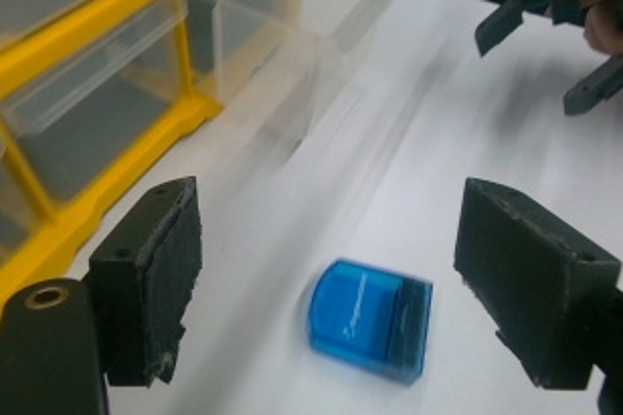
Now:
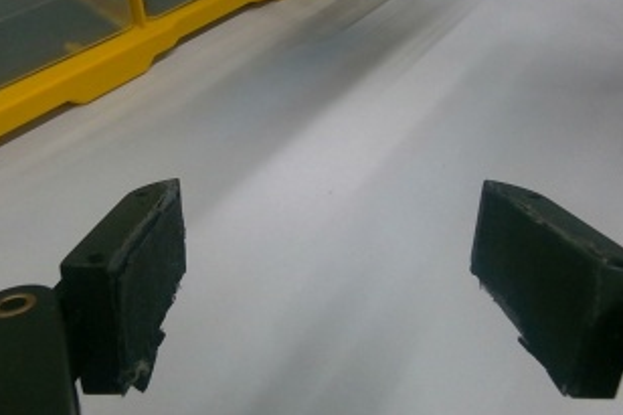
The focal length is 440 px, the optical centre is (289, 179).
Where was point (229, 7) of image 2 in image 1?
[157, 153]
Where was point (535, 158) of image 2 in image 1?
hidden
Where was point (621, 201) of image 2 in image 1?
hidden
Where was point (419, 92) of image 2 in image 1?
[390, 234]
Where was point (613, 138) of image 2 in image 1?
hidden
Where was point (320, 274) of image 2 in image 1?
out of view
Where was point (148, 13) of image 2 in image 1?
[59, 204]
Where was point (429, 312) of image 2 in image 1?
out of view
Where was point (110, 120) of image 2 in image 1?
hidden
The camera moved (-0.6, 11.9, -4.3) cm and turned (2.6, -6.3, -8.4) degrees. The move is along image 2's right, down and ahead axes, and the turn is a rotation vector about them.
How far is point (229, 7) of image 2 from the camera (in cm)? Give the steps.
Same point in image 1: (157, 153)
Lens distortion: small
With the camera's turn undone = (157, 153) rotated by (-2.6, 6.3, 8.4) degrees = (212, 158)
Shift in y = 158 - 7 = 151 px
Pixels from centre = 158 - 179 = -21 px
Depth = (focal length × move down - pixels from centre × move ahead) / shift = (440 × 11.9 - (-21) × (-4.3)) / 151 = (5236 - 90.3) / 151 = 5145.7 / 151 = 34.1 cm
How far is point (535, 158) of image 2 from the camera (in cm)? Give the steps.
Same point in image 1: hidden, so can't triangulate
Depth ≈ 27.1 cm
